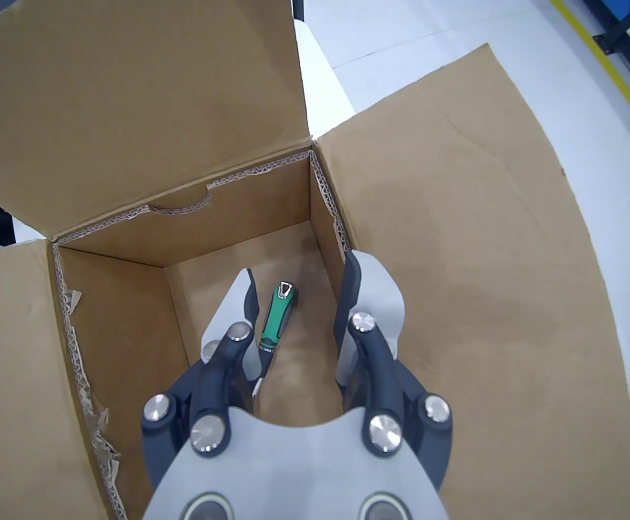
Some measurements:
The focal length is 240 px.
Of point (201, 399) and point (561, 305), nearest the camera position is point (201, 399).
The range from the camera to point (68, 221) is 7.1 in.
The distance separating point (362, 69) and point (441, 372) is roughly 54.0 in.
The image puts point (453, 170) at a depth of 5.6 in.
